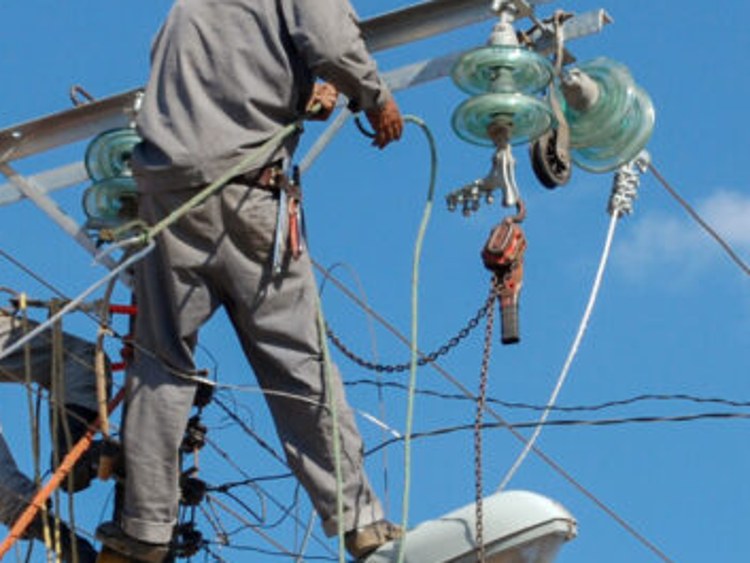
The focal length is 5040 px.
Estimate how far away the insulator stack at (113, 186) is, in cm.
1831.2
